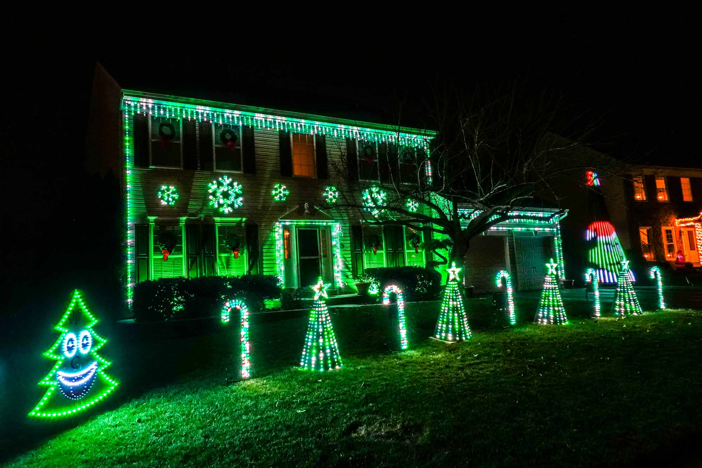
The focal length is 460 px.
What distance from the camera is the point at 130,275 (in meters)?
12.1

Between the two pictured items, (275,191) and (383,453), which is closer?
(383,453)

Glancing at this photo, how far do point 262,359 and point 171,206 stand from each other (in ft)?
22.9

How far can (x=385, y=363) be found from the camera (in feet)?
22.8

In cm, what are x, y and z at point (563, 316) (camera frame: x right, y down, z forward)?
(461, 179, 1005)

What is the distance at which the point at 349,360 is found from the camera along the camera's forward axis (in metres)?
7.30

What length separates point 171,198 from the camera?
509 inches

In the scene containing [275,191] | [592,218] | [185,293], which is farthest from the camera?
[592,218]

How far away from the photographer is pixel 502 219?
10.1 meters

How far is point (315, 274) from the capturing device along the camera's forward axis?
14797mm

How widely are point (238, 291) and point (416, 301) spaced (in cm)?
532

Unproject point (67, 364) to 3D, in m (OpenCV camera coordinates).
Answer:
(-3.55, 1.63, 5.79)

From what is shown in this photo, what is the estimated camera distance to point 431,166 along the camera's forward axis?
12102mm

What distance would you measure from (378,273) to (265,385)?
332 inches

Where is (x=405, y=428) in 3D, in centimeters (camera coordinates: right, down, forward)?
(52, 185, 441)

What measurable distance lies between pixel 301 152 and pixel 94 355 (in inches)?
401

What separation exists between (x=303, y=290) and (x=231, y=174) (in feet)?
13.4

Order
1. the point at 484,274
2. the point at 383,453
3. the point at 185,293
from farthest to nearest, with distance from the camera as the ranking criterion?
the point at 484,274 > the point at 185,293 > the point at 383,453

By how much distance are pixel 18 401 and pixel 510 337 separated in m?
7.87

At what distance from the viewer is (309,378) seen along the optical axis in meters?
6.32

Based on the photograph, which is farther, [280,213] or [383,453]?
[280,213]

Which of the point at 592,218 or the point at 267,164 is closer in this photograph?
the point at 267,164

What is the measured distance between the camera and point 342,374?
21.1 feet
